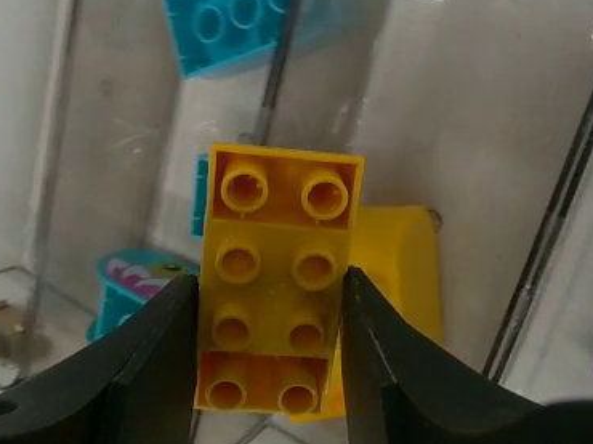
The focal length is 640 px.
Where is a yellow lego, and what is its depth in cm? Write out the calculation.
Pixel: (281, 213)
Edge pixels: (262, 410), (288, 149)
Span in the image = √((288 - 262)² + (410 - 149)²) = 262 px
True span ≈ 5.9 cm
Distance from the camera = focal length × true span / span in the image = 640 × 5.9 / 262 = 14.4 cm
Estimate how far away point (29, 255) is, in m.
0.33
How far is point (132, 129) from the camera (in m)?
0.25
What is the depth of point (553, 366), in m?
0.21
